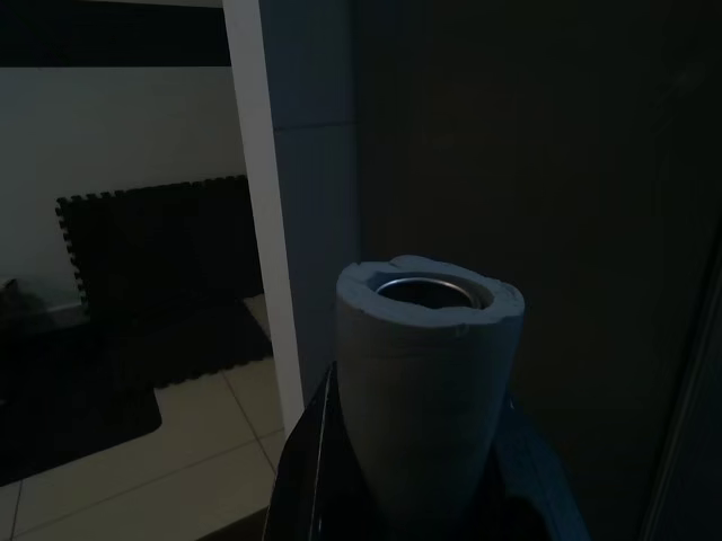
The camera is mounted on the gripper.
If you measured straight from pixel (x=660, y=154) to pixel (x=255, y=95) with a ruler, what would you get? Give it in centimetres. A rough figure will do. roughly 52 centimetres
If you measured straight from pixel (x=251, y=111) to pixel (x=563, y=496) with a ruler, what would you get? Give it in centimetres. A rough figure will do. roughly 72 centimetres
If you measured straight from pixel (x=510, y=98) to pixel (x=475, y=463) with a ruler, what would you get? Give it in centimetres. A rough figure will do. roughly 44 centimetres
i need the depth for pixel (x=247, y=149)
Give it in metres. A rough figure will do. roughly 0.77 metres
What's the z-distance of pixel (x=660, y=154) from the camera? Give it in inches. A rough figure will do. roughly 13 inches
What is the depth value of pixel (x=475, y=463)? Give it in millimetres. roughly 65 millimetres
